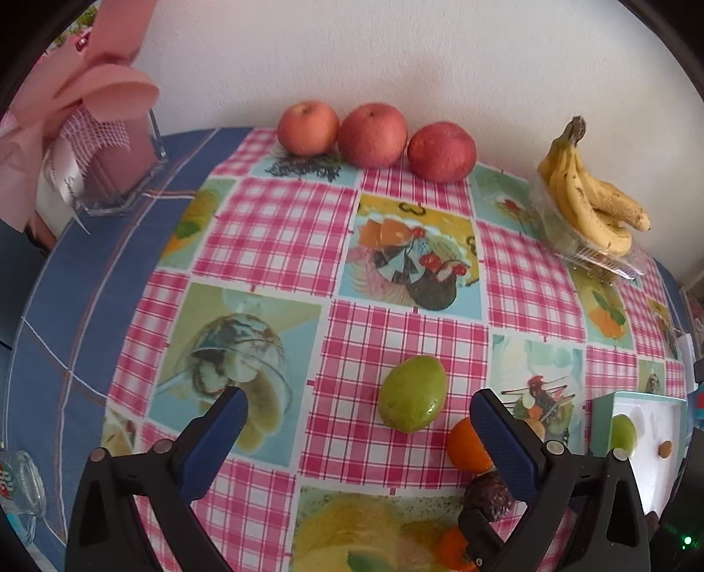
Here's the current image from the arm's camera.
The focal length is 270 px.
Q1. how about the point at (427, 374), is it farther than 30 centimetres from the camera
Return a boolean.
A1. false

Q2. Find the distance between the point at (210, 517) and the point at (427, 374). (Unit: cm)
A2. 17 centimetres

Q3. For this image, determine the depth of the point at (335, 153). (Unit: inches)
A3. 11 inches

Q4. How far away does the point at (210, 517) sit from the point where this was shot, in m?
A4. 0.12 metres

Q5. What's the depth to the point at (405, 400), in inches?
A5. 5 inches

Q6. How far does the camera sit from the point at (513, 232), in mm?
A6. 250 millimetres

